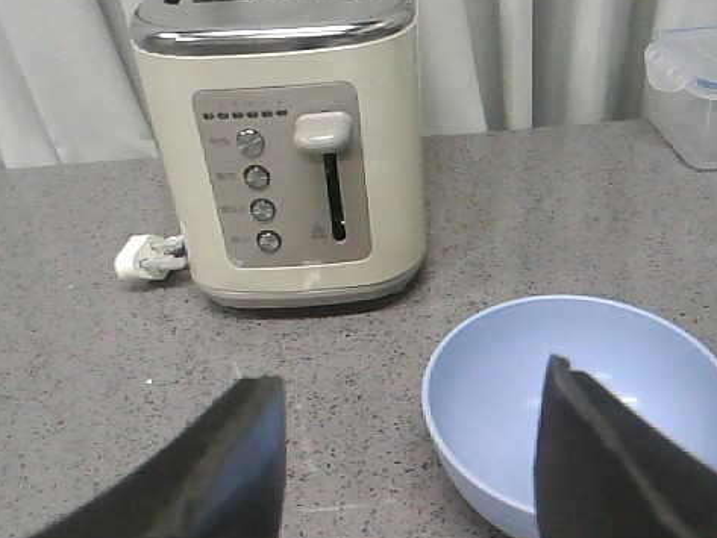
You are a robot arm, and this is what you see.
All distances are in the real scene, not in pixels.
What's the spatial distance between the spot at x=331, y=340 and the spot at x=197, y=306?
Answer:
9.7 cm
Which is further into the scene, the spot at x=231, y=499 or the spot at x=155, y=155?
Answer:
the spot at x=155, y=155
Let me know how far beyond the spot at x=197, y=306 the spot at x=485, y=87 sits along the viewing direction.
Answer:
16.9 cm
what is distance of the spot at x=411, y=190 to the camera
Answer:
43.0 cm
